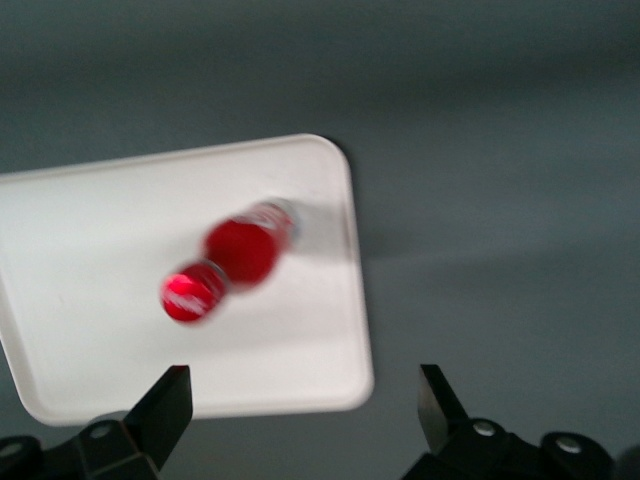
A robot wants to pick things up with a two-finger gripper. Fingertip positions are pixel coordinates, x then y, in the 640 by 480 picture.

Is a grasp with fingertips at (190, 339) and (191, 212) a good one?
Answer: Yes

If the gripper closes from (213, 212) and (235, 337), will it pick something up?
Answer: Yes

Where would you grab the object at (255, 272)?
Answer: [[189, 236], [251, 302]]

